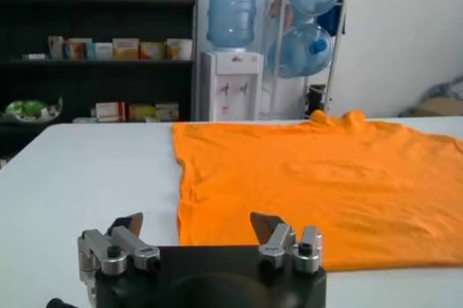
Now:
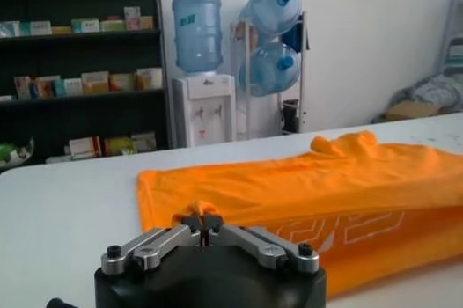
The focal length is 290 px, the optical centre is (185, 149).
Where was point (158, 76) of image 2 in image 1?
[187, 47]
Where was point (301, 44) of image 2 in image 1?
[337, 28]
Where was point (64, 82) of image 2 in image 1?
[96, 45]
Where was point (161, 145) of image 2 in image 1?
[183, 117]
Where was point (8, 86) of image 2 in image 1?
[42, 45]
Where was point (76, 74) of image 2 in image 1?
[107, 38]
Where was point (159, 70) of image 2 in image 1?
[189, 42]
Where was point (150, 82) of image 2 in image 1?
[179, 53]
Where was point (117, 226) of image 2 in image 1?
[152, 182]
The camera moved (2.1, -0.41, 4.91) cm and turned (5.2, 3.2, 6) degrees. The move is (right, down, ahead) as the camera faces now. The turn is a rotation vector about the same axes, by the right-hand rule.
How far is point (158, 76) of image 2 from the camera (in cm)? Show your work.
Match in image 1: (187, 47)
Lens distortion: small
Without the rotation = (187, 47) rotated by (-5.2, -3.2, -6) degrees = (162, 77)
Parallax in x = 162 − 158 = 4 px, too small to triangulate
Depth by eye ≈ 159.3 cm
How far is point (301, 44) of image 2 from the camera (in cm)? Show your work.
Match in image 1: (337, 28)
Lens distortion: small
Without the rotation = (337, 28) rotated by (-5.2, -3.2, -6) degrees = (301, 47)
Parallax in y = 47 − 44 = 3 px, too small to triangulate
Depth by eye ≈ 162.2 cm
